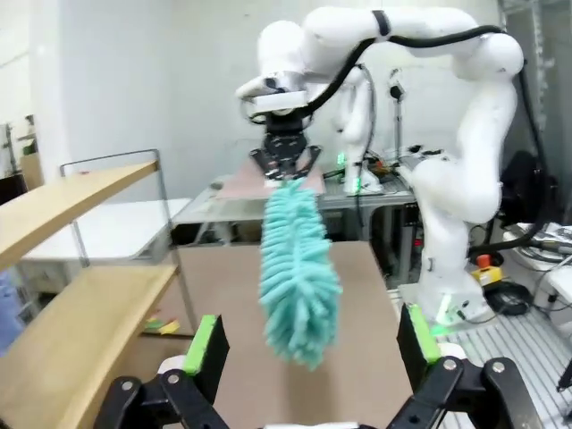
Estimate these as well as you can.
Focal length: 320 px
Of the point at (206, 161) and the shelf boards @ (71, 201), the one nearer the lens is the shelf boards @ (71, 201).
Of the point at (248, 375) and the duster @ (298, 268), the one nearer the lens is the duster @ (298, 268).
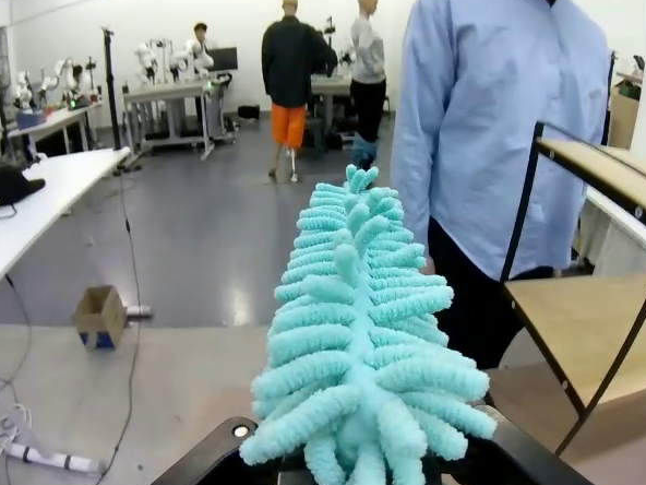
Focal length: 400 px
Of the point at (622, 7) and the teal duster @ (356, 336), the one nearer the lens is the teal duster @ (356, 336).
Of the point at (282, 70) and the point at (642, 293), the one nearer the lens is the point at (642, 293).
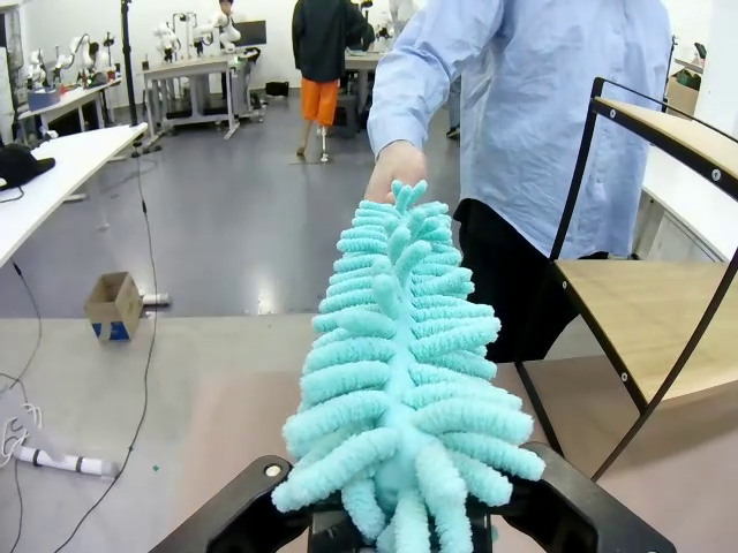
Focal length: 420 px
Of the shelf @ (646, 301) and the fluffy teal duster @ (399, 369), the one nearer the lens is the fluffy teal duster.
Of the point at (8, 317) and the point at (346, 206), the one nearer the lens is the point at (8, 317).
